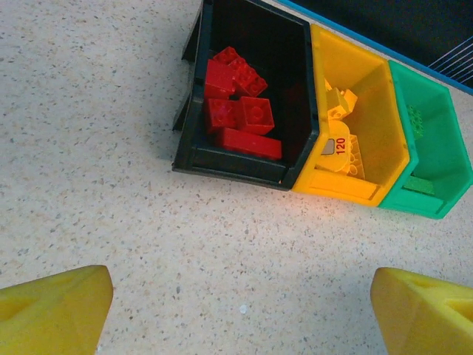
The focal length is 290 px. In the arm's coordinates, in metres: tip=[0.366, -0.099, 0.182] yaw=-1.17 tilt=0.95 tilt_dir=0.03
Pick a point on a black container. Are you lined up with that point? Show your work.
Black container: pixel (244, 166)
Where the gripper would land if lowered straight down: (148, 288)
Offset right in the image: about 0.065 m
Offset up in the image: about 0.106 m
Image right, in the arm's axes = (cos(yaw), sin(yaw)) = (cos(-1.17), sin(-1.17)) = (0.390, -0.921)
Image up, in the arm's axes = (-sin(yaw), cos(yaw)) = (0.921, 0.390)
Move = offset right * image right + offset up * image up = 0.065 * (0.390, -0.921) + 0.106 * (0.921, 0.390) = (0.123, -0.019) m
Target = tip + move = (0.366, -0.099) + (0.123, -0.019) = (0.489, -0.118) m
Length of the move = sqrt(0.123^2 + (-0.019)^2) = 0.124 m
Lined up (within 0.02 m)? 0.124 >= 0.02, so no
